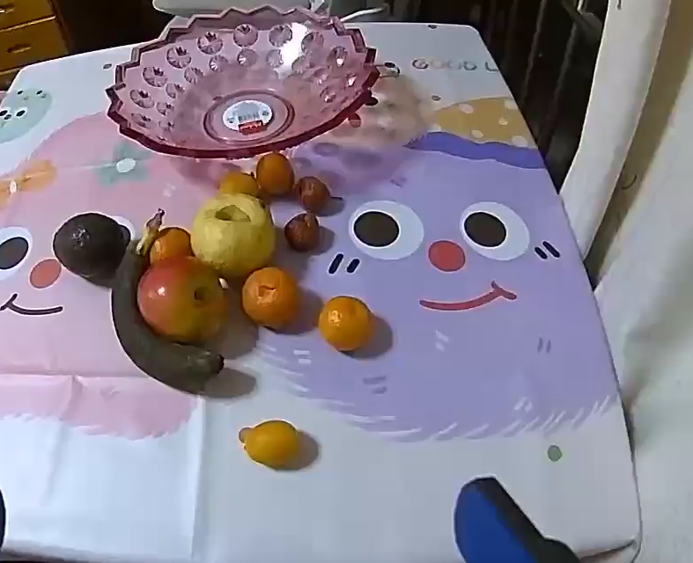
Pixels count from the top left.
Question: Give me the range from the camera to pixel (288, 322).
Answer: 42.8 cm.

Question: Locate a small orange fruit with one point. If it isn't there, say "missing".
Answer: (273, 442)

